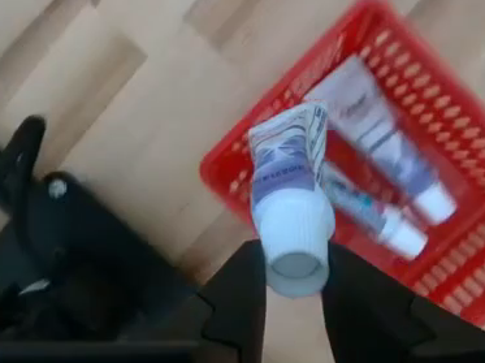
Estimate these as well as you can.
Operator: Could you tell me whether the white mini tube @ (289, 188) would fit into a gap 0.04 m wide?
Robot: Yes
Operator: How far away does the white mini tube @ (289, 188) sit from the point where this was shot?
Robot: 4 in
